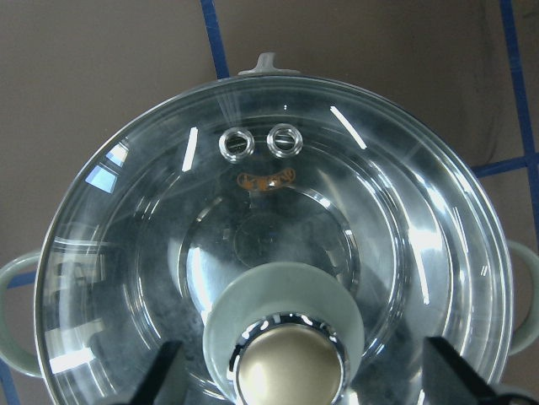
camera image wise should i go up or down to be aiming at the lid at <281, 202> -> up
what sideways move puts the gripper in line with the lid at <281, 202> in centimetres? -> left by 0.5 centimetres
Would moving the gripper 9 centimetres in its pointing direction leave it still before the lid at <281, 202>? -> yes
